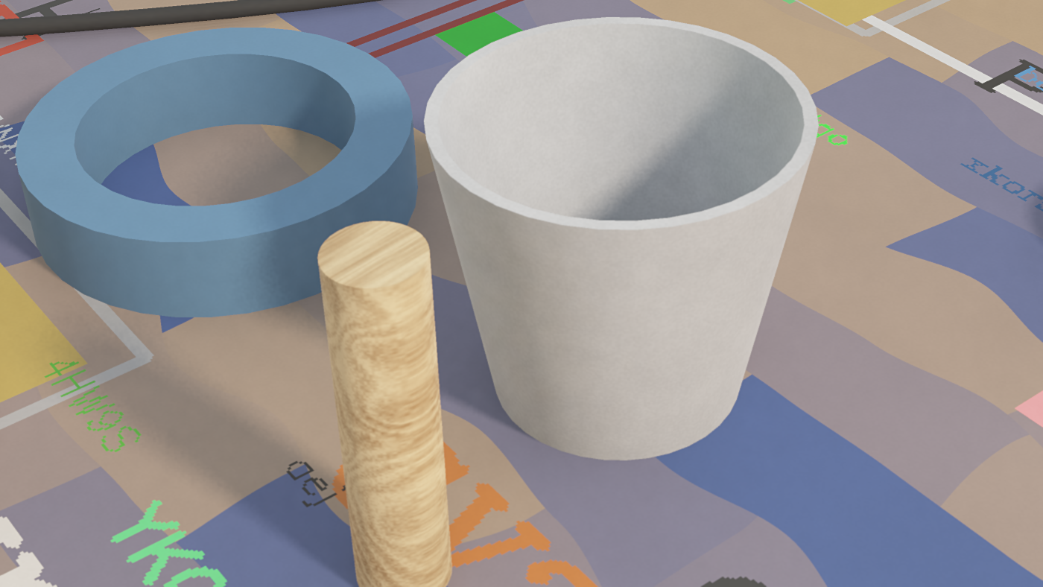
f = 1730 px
- Distance from camera to the point at 623,173 minus distance to the cup seen at 619,293: what is it?
a) 6.8 centimetres
b) 15.0 centimetres
- a
- Depth estimate for the cylinder seen at 387,402, please.
a) 16.0 centimetres
b) 68.1 centimetres
c) 33.0 centimetres
- c
- I'd like the distance from the camera to the point at 439,532.
a) 35.9 centimetres
b) 8.7 centimetres
c) 17.7 centimetres
d) 4.3 centimetres
- a
